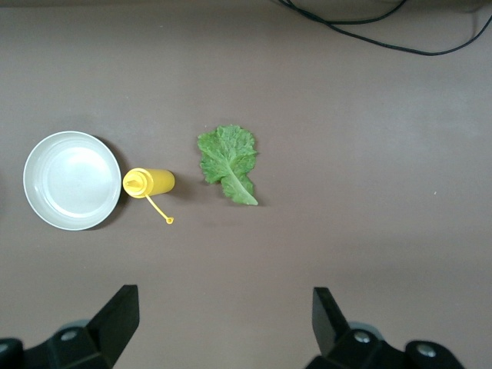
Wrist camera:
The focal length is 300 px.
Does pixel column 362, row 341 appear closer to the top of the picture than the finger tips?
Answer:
nope
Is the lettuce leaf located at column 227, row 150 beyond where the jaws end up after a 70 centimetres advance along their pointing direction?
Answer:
nope
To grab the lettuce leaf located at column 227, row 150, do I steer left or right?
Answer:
left
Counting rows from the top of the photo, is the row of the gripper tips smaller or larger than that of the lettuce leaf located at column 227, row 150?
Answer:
larger
